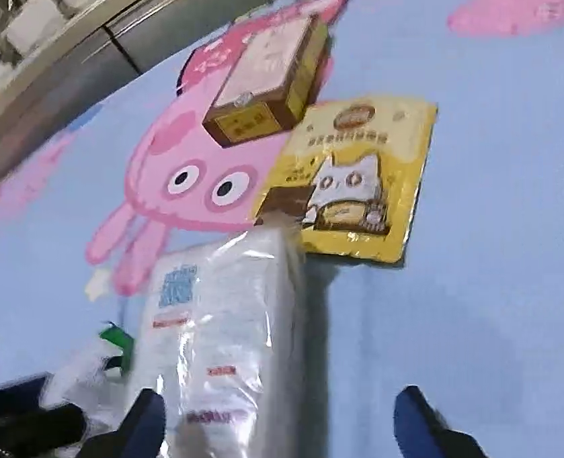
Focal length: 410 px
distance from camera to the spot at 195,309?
14.2 cm.

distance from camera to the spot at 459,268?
13.6 cm.

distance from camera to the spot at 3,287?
32.9 cm.

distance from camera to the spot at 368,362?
13.1 cm.

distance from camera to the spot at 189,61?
43.1 cm.

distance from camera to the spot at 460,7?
24.4 cm.

